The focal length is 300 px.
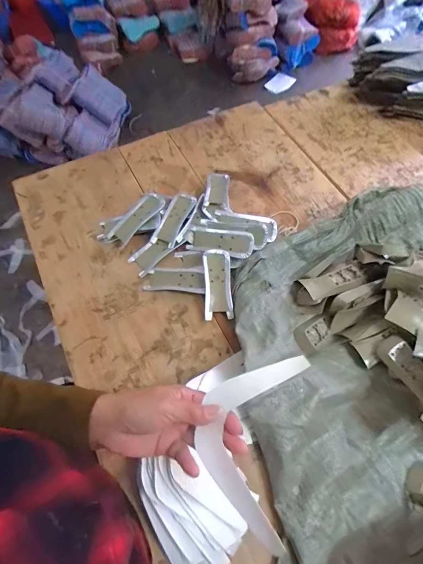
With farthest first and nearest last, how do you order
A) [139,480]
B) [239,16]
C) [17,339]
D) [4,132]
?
1. [239,16]
2. [4,132]
3. [17,339]
4. [139,480]

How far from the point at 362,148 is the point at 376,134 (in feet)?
0.244

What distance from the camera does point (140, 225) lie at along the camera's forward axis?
547 millimetres

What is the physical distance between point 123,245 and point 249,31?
210.7 cm

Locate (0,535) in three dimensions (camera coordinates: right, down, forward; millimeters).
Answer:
(-129, 155, 185)

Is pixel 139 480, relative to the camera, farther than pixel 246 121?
No

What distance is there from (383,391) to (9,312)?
52.64 inches

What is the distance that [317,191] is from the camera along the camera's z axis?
63.3 cm

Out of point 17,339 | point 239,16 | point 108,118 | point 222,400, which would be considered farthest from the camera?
point 239,16

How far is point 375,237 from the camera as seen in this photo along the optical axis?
1.866 feet

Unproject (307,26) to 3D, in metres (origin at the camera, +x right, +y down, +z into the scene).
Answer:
(0.665, -1.769, 2.080)

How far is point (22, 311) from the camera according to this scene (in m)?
1.245

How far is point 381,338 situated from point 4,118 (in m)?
1.918

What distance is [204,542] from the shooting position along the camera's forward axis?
359 mm

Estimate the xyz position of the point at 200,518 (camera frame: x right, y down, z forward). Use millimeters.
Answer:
(-13, 283, 361)

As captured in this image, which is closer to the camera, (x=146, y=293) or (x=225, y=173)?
(x=146, y=293)

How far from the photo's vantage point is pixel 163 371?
462 mm

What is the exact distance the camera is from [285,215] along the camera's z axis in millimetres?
608

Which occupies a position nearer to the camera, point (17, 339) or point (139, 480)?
point (139, 480)

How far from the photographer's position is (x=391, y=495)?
1.290ft

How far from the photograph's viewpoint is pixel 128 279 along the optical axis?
1.727 feet

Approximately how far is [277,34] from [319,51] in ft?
1.553

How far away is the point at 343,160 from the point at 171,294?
0.501 meters
